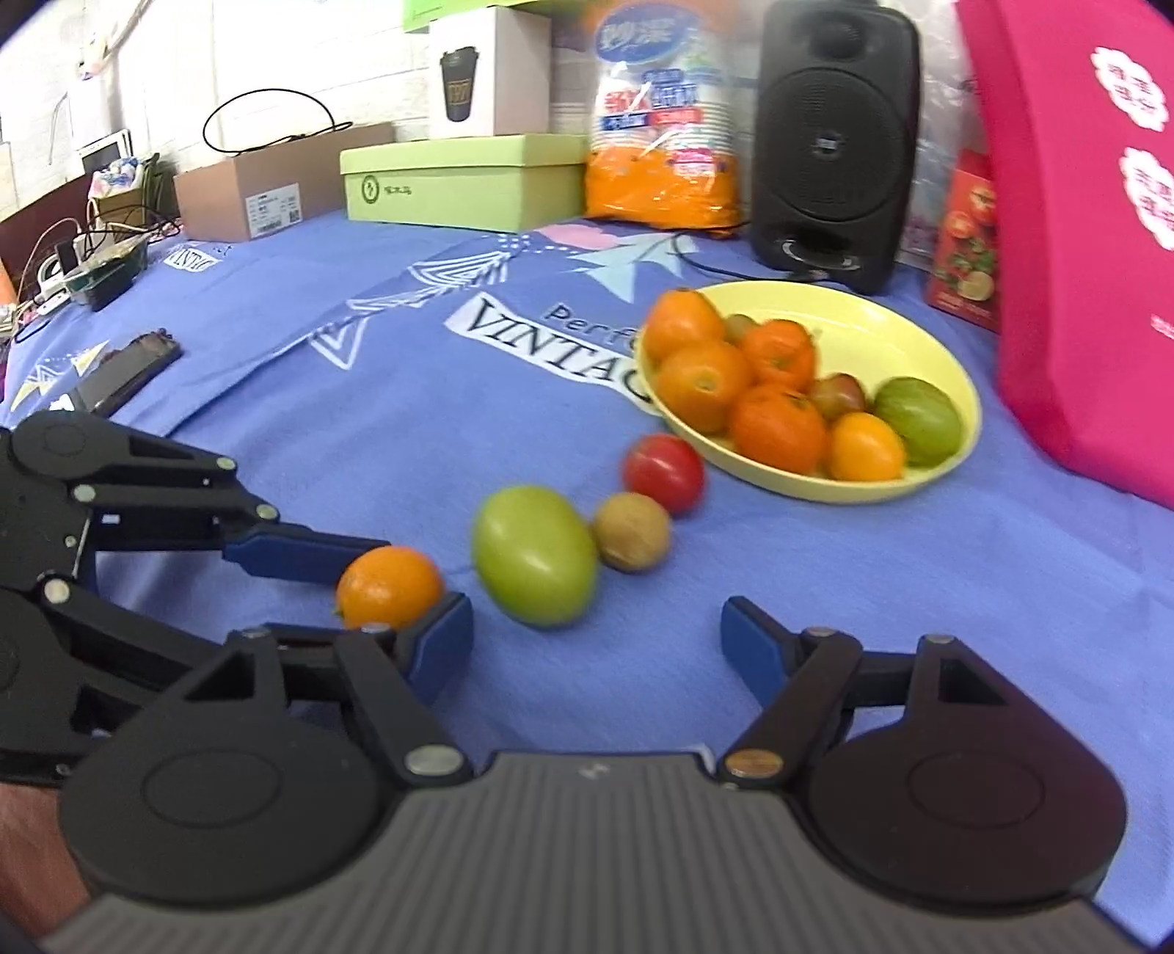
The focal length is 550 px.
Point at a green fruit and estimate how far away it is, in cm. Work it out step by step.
Pixel: (536, 561)
Edge pixels: (529, 487), (541, 626)
Size in pixels = √((541 − 529)² + (626 − 487)²) = 140 px
Actual size ≈ 3.9 cm
Distance = focal length × actual size / size in pixels = 550 × 3.9 / 140 = 15.3 cm
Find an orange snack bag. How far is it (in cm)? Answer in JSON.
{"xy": [662, 164], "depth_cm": 39.8}
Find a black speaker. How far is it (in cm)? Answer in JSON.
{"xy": [841, 64], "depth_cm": 25.9}
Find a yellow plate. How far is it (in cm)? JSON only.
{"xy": [862, 339], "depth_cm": 28.3}
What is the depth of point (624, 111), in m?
0.391
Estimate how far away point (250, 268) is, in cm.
43.2
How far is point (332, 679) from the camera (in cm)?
8.0
